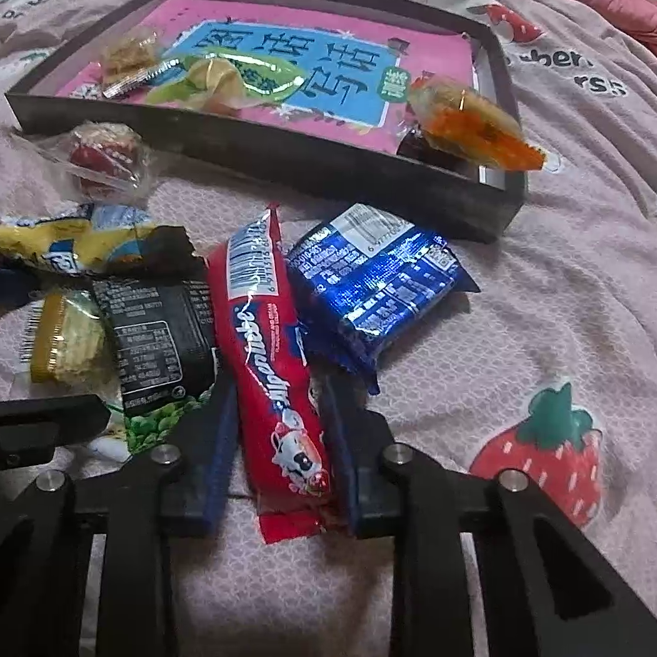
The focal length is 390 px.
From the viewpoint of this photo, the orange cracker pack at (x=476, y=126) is 125 millimeters away.
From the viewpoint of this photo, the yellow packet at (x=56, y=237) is 133 millimeters away.
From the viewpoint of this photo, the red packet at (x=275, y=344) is 107 millimeters away.
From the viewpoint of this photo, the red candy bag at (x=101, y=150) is 135 millimeters away.
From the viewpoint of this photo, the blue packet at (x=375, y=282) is 125 millimeters away.
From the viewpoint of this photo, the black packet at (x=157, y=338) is 112 millimeters away.
